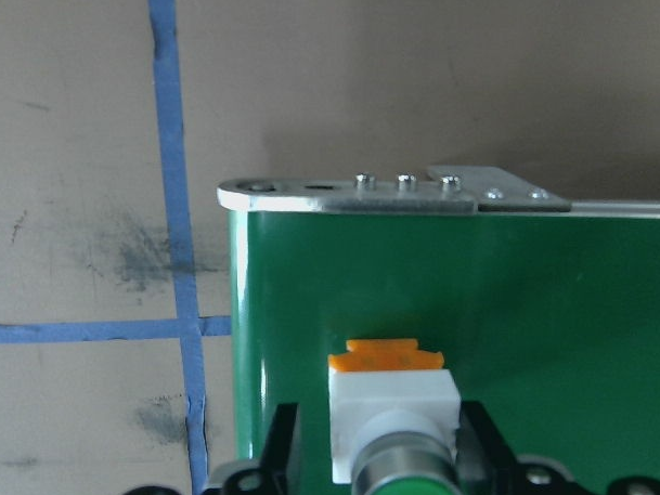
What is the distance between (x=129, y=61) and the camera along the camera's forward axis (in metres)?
0.205

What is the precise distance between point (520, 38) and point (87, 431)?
11.02 inches

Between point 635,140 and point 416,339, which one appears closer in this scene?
point 416,339

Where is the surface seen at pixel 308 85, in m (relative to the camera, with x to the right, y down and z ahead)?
(-0.009, -0.069, 0.212)

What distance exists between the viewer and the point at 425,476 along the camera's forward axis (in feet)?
0.425

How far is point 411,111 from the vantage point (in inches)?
8.58

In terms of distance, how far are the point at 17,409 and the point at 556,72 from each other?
0.991ft

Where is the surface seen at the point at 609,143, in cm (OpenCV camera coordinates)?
(12.9, -4.8, 22.8)

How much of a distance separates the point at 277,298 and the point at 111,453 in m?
0.165

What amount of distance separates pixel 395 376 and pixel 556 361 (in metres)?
0.066

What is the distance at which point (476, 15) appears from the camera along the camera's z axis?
0.679ft

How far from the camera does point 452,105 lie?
218 mm

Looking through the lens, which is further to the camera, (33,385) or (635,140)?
(33,385)

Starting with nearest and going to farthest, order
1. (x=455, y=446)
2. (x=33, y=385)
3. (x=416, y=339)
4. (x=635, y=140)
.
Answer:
(x=455, y=446), (x=416, y=339), (x=635, y=140), (x=33, y=385)

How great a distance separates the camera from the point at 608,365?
184 millimetres

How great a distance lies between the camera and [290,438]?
133 millimetres

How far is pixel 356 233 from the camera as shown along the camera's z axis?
6.32 inches

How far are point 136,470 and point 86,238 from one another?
0.130 metres

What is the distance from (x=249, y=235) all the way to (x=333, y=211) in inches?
1.08

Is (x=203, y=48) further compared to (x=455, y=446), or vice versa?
(x=203, y=48)

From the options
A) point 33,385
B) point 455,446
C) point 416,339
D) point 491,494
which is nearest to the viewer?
point 491,494

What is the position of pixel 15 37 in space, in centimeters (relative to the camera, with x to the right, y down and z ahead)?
(-12.4, -8.3, 19.9)

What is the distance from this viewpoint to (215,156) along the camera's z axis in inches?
8.62
